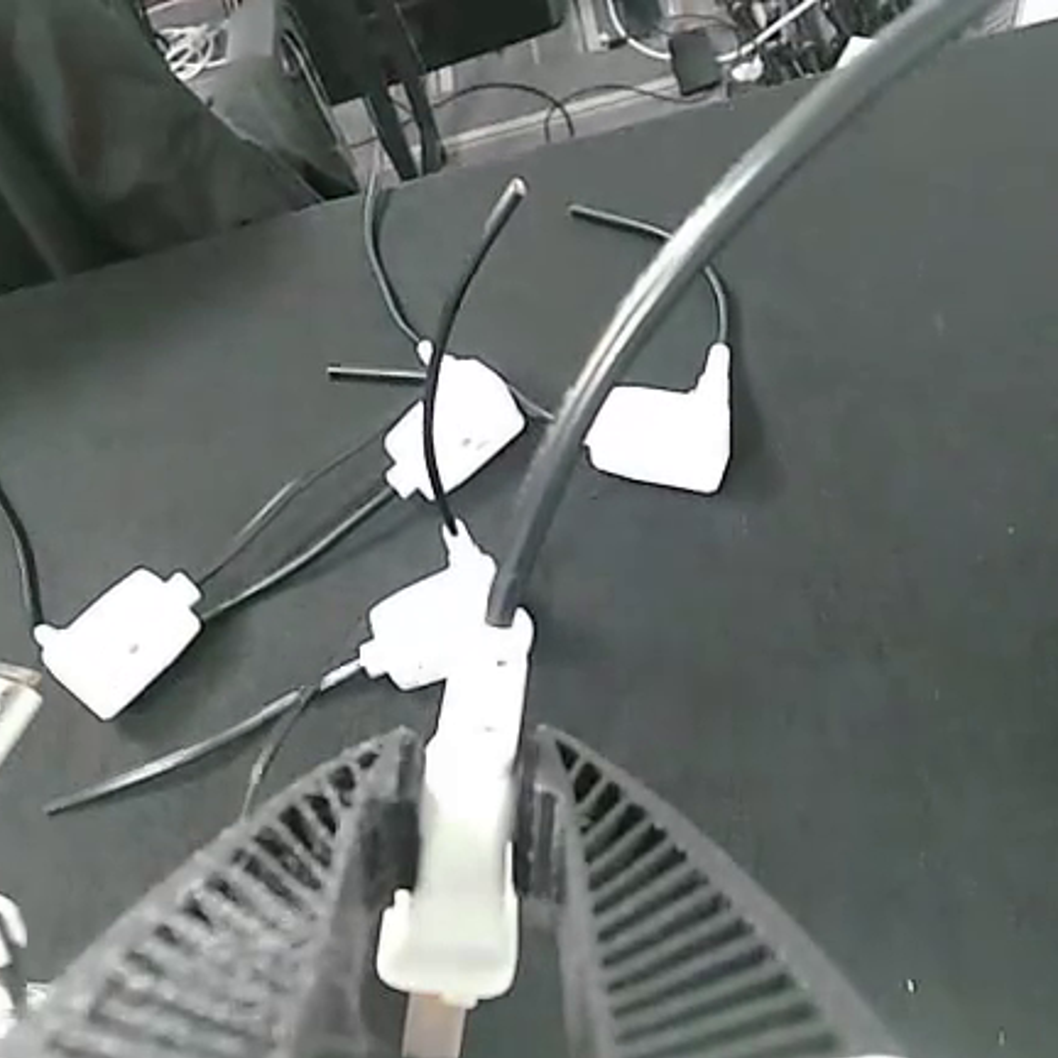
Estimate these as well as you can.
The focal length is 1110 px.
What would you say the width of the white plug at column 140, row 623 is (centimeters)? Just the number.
4
